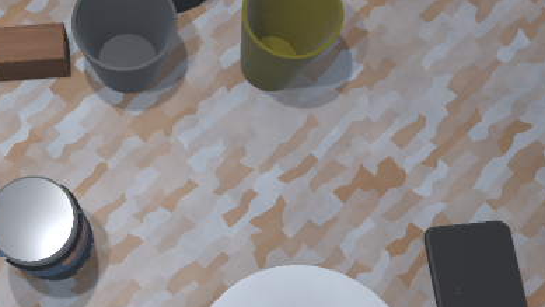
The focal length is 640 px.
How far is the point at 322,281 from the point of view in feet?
1.795

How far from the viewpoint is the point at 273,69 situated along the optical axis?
0.535 m

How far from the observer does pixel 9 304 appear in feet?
1.655

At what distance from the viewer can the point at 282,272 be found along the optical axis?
542 mm

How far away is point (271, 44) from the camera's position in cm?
60.7

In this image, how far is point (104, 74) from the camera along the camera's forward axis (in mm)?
521
